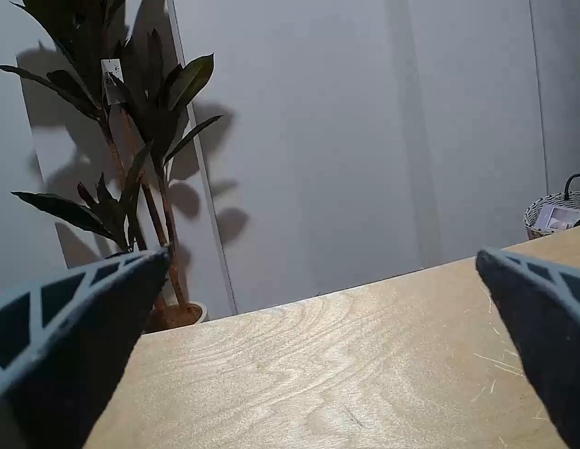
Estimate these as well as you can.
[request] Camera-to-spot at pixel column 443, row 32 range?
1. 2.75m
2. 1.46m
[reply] 2
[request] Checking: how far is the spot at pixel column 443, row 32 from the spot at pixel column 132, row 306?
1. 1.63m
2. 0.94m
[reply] 1
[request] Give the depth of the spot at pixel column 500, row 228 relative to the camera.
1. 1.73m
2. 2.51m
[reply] 1
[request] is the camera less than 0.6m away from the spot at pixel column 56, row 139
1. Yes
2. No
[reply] 2
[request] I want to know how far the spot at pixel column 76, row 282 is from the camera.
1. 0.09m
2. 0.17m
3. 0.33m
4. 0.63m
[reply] 1
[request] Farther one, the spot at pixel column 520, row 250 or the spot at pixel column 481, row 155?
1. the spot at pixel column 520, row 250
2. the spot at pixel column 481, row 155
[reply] 2
